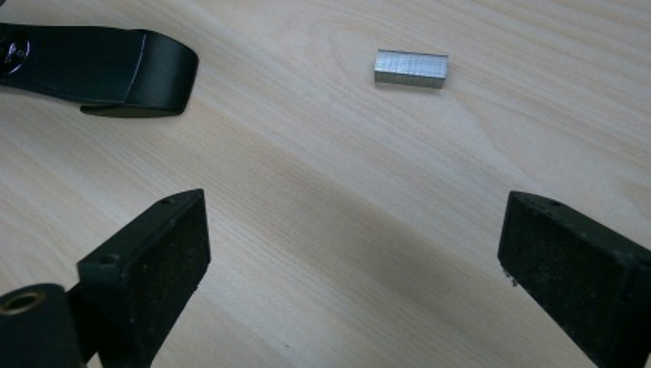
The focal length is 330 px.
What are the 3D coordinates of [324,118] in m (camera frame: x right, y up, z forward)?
(0.000, 0.033, 0.172)

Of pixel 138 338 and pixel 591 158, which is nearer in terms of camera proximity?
pixel 138 338

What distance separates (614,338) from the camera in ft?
0.205

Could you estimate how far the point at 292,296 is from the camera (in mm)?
155

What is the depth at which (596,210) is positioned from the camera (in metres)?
0.143

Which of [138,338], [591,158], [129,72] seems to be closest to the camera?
[138,338]

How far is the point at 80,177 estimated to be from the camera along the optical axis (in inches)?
7.41

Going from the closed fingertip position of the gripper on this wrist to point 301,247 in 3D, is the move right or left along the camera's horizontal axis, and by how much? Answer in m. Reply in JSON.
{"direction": "left", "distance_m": 0.020}

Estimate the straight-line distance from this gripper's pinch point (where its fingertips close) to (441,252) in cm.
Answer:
6.2

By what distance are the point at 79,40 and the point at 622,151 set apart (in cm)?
28.2

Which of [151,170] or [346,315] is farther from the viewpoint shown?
[151,170]

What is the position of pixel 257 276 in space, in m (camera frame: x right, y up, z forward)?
(-0.033, -0.045, 0.160)

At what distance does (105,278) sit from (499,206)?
0.149 m

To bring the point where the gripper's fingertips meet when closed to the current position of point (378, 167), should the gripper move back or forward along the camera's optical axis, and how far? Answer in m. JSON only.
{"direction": "forward", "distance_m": 0.050}

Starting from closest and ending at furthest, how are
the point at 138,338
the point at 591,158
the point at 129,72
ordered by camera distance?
the point at 138,338, the point at 591,158, the point at 129,72

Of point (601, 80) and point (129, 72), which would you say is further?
point (129, 72)

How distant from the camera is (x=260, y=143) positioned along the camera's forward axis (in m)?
0.175

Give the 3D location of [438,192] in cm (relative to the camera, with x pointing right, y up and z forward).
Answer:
(5.3, -0.4, 15.5)

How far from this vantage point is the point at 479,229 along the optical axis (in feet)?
0.489

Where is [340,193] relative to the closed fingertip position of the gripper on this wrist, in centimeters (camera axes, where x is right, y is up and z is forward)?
(-0.2, 0.2, 5.0)

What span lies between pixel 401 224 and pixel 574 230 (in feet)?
0.286

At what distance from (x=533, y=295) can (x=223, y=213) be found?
136 mm

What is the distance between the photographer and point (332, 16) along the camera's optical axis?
184mm

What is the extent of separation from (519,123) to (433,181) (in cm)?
4.9

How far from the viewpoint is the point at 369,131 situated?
16.7cm

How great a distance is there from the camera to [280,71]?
0.182m

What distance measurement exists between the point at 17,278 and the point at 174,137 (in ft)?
0.377
